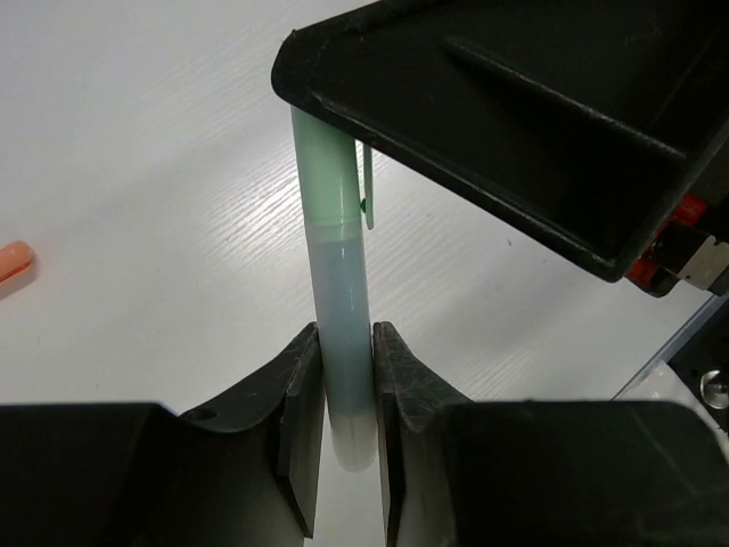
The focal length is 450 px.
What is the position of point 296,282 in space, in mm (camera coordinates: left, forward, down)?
(50, 313, 1)

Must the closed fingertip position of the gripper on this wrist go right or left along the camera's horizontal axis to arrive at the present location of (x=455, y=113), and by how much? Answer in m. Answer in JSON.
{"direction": "right", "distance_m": 0.023}

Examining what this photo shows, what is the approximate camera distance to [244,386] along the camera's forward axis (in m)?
0.09

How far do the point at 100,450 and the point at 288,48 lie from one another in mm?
83

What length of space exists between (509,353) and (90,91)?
0.35 m

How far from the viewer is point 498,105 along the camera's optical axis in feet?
0.28

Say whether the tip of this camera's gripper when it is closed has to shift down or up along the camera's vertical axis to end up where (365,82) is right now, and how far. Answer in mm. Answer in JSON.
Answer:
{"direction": "up", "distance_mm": 56}

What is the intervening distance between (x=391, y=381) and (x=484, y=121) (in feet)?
0.18

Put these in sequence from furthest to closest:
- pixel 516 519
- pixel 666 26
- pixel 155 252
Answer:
pixel 155 252 > pixel 666 26 > pixel 516 519

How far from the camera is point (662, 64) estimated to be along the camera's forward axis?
0.269 ft

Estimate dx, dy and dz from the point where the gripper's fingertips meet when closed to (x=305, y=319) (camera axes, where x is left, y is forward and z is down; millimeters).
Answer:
(37, 160, 11)

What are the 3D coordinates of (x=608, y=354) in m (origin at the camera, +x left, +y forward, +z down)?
(-0.183, 0.336, 0.057)

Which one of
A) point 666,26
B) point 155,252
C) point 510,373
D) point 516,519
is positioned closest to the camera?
point 516,519

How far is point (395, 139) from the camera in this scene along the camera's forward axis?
0.09 m

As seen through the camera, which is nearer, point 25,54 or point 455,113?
point 455,113

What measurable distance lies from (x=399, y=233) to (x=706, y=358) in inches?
10.26

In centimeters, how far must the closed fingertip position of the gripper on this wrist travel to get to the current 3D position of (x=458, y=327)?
18.9

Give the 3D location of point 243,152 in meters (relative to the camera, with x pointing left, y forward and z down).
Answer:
(0.090, 0.322, -0.093)

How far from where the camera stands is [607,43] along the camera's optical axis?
83 mm

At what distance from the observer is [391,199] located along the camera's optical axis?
332 mm

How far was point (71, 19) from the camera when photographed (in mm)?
319

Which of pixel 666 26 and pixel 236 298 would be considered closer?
pixel 666 26

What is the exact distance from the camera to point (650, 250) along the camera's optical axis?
9.2 centimetres

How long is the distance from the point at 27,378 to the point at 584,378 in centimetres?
38.1

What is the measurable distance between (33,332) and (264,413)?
29.0 centimetres

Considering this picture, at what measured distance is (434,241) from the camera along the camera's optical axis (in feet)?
1.09

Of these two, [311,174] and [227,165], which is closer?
[311,174]
